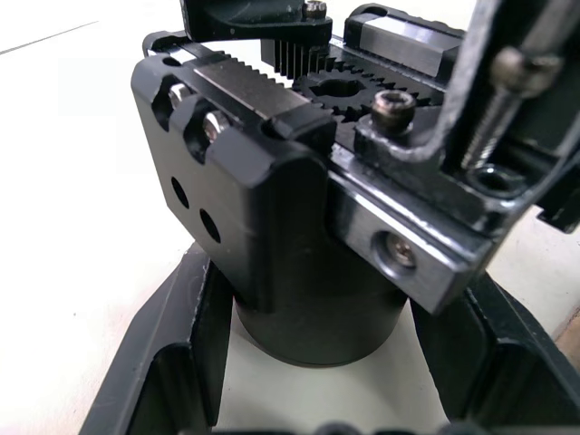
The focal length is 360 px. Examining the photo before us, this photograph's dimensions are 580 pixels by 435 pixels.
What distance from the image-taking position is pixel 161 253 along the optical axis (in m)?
0.108

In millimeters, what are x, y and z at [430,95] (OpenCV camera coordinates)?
(25, -22, 64)

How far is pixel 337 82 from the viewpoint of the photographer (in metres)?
0.064

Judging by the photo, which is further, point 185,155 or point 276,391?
point 276,391

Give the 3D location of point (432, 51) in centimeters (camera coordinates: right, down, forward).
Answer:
(2.6, -3.0, 6.4)

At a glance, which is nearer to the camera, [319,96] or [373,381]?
[319,96]

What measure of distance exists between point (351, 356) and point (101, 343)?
6.3 centimetres

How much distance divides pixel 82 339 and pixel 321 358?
2.39 inches

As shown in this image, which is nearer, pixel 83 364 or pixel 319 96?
pixel 319 96

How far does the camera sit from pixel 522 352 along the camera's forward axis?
0.056 meters

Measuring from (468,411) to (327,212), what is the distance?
0.047 metres

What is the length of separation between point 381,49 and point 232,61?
2.9 centimetres

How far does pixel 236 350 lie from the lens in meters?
0.090

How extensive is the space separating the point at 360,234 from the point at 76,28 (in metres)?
0.262

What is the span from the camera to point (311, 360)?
8.4 centimetres

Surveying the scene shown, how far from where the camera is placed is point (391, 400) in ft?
0.269

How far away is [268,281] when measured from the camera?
0.057 m

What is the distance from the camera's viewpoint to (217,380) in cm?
6.9

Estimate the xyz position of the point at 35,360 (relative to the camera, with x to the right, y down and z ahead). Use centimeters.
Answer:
(-6.2, 3.5, 8.6)

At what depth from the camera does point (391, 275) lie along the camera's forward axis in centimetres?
5.1
